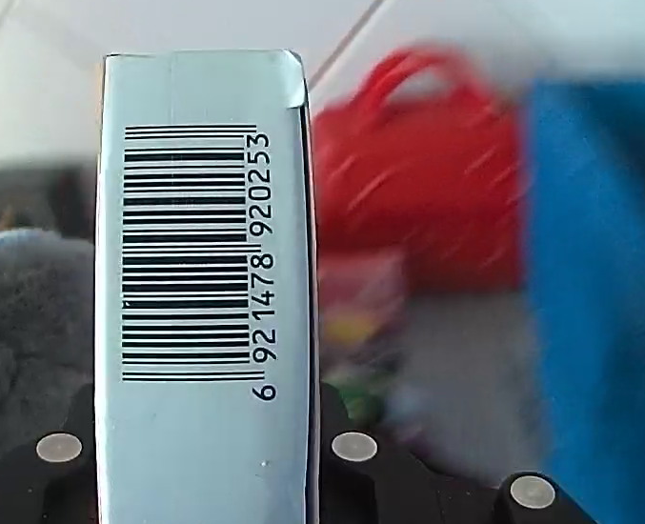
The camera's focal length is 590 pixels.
The range from the camera to the red bag @ (418,178) is sixty-six centimetres.
Depth comparison of the flat medicine box @ (204,388) and the worktop @ (466,369): the farther is the worktop.
Of the spot at pixel (172,186) and the spot at pixel (486,441), the camera is closer to the spot at pixel (172,186).
